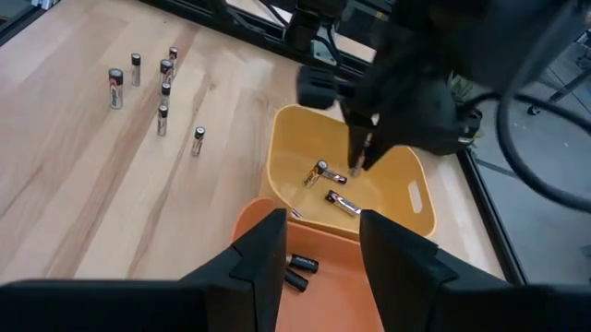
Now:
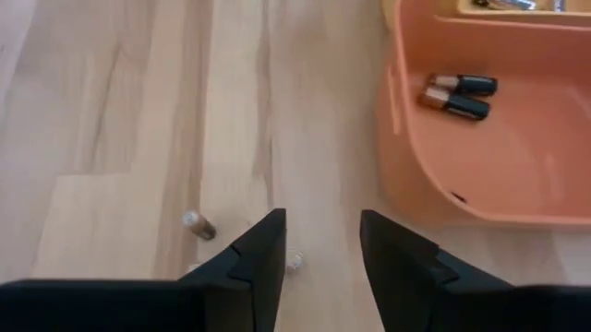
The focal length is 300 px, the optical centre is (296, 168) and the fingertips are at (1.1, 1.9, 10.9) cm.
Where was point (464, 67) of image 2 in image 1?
[307, 249]
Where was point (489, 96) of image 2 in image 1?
[315, 273]
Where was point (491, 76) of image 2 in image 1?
[315, 259]
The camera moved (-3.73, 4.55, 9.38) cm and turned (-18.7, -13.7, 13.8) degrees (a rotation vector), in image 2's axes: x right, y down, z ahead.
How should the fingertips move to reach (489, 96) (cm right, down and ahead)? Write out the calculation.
In image 1: (315, 273)
Lens distortion: small
With the camera's turn undone = (315, 273) rotated by (18.7, 13.7, -13.8) degrees = (400, 158)
Disparity in x = 400 - 489 = -89 px
Pixels from centre = 400 - 296 = 104 px
Depth = (focal length * move right - pixels from centre * move ahead) / disparity = (300 * (-3.73) - 104 * 9.38) / (-89) = (-1119 - 975.52) / (-89) = -2094.52 / (-89) = 23.5 cm
Right of the camera ≈ 15.3 cm
Down from the camera ≈ -5.7 cm
Offset = (right, down, depth) - fingertips = (15.3, -5.7, 23.5) - (1.1, 1.9, 10.9) = (14.2, -7.6, 12.6) cm
Would closing now pinch that exact spot? no
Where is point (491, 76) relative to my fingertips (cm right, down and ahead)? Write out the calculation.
In image 1: (315, 259)
Lens distortion: small
With the camera's turn undone = (315, 259) rotated by (18.7, 13.7, -13.8) degrees = (397, 145)
Disparity in x = 397 - 491 = -94 px
Pixels from centre = 397 - 296 = 101 px
Depth = (focal length * move right - pixels from centre * move ahead) / disparity = (300 * (-3.73) - 101 * 9.38) / (-94) = (-1119 - 947.38) / (-94) = -2066.38 / (-94) = 22.0 cm
Right of the camera ≈ 14.5 cm
Down from the camera ≈ -6.9 cm
Offset = (right, down, depth) - fingertips = (14.5, -6.9, 22.0) - (1.1, 1.9, 10.9) = (13.4, -8.8, 11.1) cm
Would closing now pinch that exact spot? no
